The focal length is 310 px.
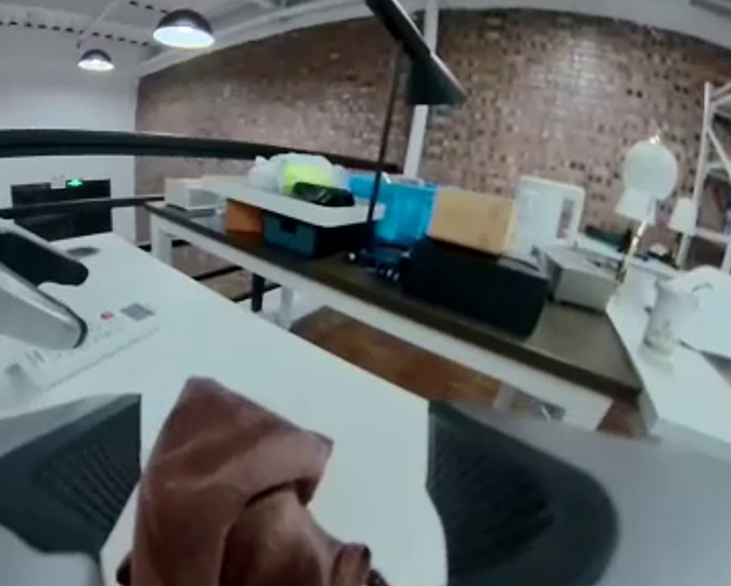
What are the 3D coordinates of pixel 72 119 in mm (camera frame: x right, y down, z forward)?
(-4678, -2855, 3100)

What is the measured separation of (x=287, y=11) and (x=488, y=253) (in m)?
3.418

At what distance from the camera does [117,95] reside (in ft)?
11.810

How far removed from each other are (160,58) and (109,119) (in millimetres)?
1500

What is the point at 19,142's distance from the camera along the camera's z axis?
0.411 m

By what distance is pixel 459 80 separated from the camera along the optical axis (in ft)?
7.027

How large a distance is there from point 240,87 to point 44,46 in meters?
3.668

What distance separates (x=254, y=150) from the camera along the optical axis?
3.776 feet

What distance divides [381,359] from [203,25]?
9.000ft

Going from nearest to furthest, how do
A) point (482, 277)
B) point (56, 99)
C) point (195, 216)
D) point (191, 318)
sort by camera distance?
point (191, 318)
point (482, 277)
point (195, 216)
point (56, 99)

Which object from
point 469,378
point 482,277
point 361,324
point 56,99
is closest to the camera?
point 482,277

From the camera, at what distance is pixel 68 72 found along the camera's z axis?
2692 mm

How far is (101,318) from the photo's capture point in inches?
9.37

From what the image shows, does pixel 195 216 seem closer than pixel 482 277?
No

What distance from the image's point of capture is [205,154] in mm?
971

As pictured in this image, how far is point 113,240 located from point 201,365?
15.07 inches

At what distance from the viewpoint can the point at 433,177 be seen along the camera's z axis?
8.058ft

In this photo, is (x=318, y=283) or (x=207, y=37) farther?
(x=207, y=37)

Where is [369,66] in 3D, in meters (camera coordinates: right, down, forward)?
(0.140, -1.983, 2.378)

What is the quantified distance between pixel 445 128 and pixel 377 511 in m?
2.634

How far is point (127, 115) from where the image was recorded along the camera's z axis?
3947 mm

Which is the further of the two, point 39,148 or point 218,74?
point 218,74

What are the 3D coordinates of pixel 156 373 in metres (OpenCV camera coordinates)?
(-0.160, 0.069, 0.205)
